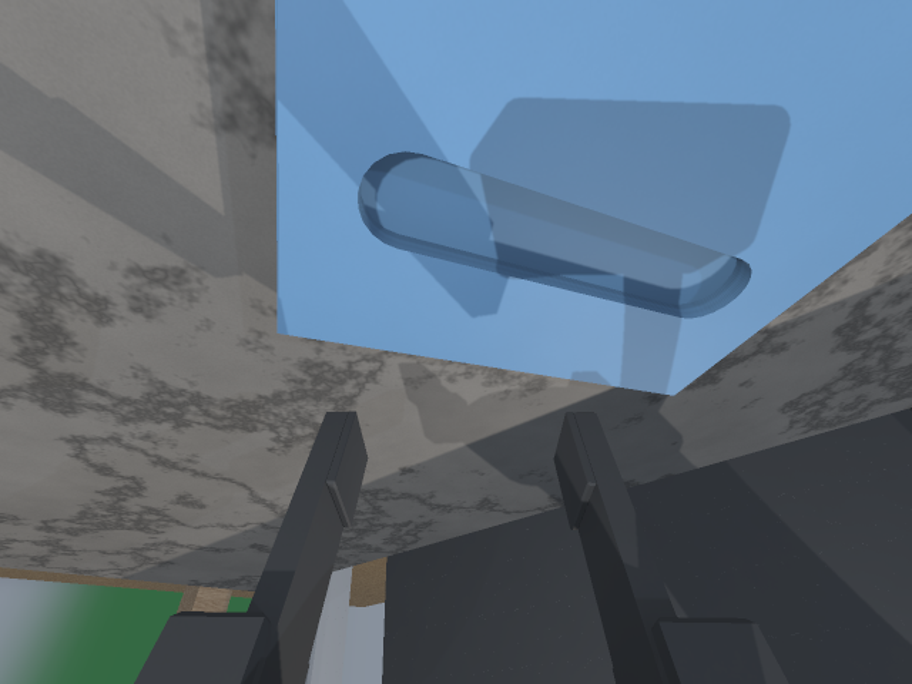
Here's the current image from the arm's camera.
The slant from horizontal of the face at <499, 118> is 0 degrees.
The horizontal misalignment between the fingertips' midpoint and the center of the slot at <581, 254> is 5.8 cm.
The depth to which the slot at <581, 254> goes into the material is 0.7 cm.
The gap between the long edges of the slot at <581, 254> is 2.5 cm.
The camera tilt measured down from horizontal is 43 degrees.
